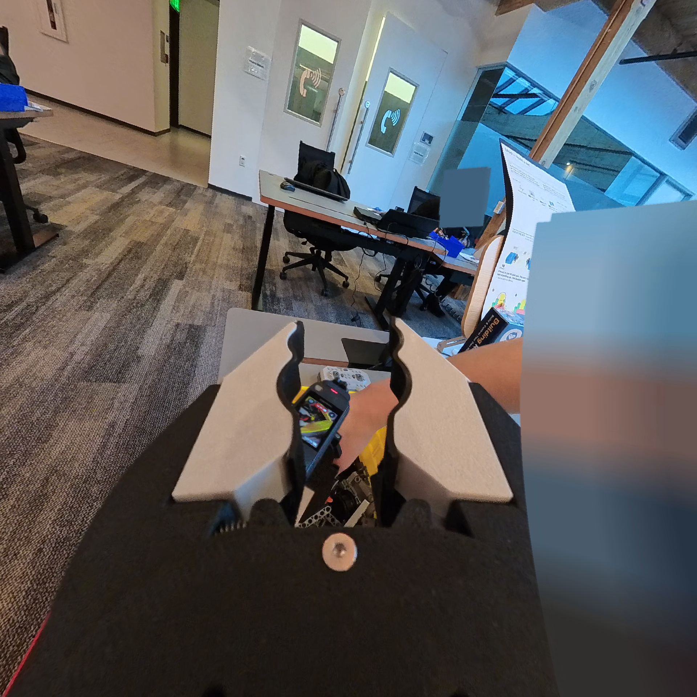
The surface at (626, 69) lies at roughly twelve feet from the camera.
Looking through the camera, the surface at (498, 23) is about twelve feet away.
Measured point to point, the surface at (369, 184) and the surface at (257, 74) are six feet apart.
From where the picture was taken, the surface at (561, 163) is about fourteen feet away.
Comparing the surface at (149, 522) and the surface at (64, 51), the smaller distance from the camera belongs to the surface at (149, 522).
